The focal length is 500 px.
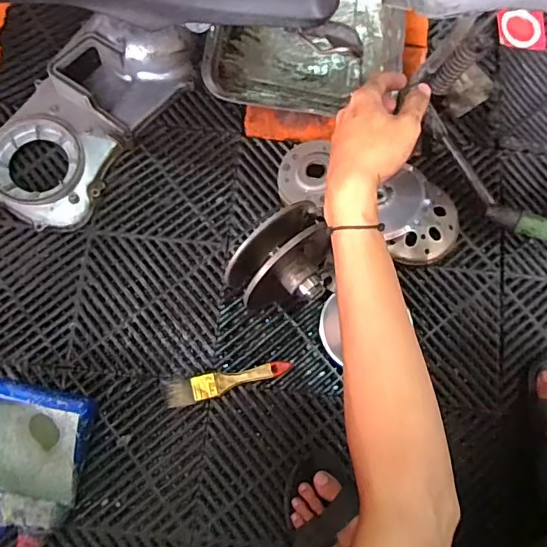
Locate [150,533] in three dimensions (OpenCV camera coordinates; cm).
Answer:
(-16.2, 34.1, 63.2)

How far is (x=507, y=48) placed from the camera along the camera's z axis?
83.9 centimetres

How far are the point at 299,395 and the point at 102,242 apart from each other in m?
0.359

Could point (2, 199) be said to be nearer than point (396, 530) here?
No

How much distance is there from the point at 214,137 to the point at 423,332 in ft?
1.412

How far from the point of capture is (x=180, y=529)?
0.634 m

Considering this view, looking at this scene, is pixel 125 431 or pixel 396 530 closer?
pixel 396 530

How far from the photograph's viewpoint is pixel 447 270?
747 millimetres

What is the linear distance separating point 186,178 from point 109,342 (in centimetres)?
27.0

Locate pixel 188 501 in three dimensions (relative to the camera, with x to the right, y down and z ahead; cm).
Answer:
(-11.3, 30.3, 64.4)

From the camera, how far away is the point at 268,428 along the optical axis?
674 millimetres

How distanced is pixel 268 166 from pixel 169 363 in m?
0.329

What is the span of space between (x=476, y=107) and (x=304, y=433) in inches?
22.25

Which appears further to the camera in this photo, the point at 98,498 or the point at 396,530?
the point at 98,498

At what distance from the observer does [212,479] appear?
0.653 metres

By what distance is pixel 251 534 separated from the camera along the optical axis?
0.640 meters

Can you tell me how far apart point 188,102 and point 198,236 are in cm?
21.7

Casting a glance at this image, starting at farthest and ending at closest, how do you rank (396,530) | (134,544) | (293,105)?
(293,105) > (134,544) > (396,530)

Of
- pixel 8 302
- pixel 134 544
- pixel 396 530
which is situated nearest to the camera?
pixel 396 530

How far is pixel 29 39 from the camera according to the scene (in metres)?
0.798

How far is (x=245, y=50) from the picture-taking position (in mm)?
788

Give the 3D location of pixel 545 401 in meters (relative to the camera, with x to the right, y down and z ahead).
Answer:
(0.370, 0.175, 0.681)

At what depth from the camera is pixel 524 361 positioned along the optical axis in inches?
27.95
